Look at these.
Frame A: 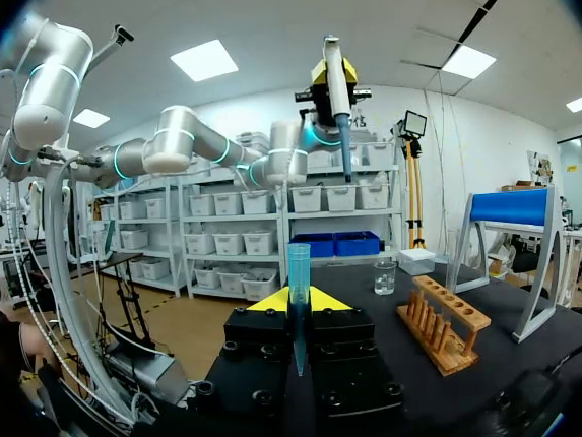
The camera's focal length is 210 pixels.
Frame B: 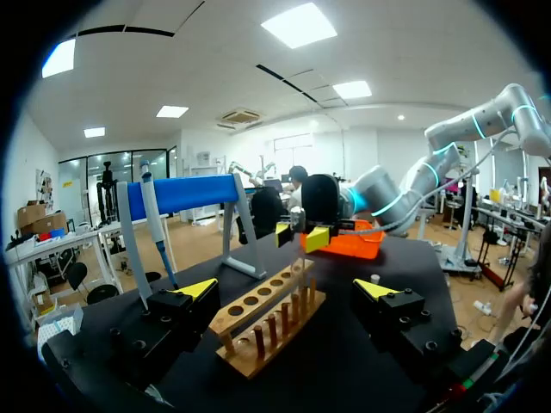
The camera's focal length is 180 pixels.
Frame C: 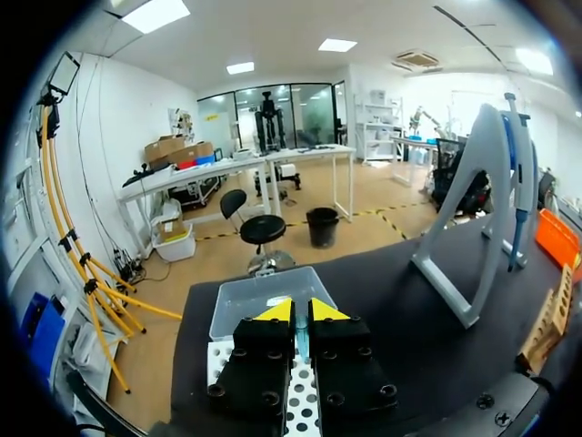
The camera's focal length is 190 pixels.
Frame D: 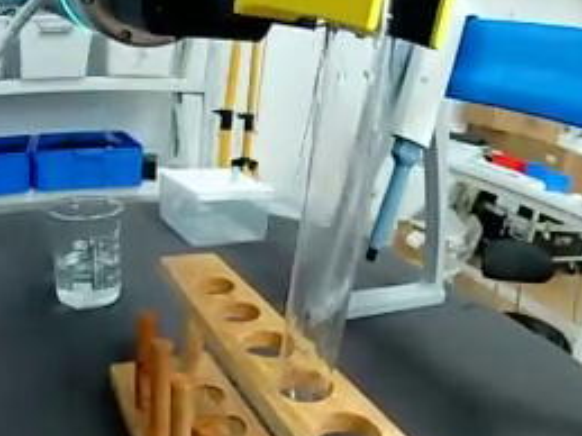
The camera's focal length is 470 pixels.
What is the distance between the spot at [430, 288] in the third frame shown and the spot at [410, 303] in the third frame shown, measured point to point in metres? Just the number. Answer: 0.05
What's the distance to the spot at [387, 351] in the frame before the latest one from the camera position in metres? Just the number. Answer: 0.18
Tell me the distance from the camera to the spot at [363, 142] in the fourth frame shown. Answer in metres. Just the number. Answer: 0.13
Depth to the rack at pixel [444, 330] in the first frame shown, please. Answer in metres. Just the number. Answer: 0.22
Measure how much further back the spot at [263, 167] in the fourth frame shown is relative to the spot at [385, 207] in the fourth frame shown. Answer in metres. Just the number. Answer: 2.31
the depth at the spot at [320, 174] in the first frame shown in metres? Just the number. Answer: 2.26
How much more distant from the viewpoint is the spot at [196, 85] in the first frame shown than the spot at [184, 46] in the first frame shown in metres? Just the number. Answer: 0.80
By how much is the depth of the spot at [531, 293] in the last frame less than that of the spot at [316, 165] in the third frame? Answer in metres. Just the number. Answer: 1.48
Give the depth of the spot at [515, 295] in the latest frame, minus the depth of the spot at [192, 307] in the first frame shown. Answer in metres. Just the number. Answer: 0.50
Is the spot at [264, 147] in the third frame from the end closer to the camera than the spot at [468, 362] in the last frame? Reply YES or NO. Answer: NO.
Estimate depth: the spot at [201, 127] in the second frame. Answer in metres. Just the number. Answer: 4.24
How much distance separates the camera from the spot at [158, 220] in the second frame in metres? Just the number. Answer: 0.25
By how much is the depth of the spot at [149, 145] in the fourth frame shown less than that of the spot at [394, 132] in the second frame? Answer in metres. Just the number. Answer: 1.75
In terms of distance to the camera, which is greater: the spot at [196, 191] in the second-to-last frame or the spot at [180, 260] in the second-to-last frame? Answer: spot at [196, 191] in the second-to-last frame
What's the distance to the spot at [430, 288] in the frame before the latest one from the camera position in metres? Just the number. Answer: 0.24
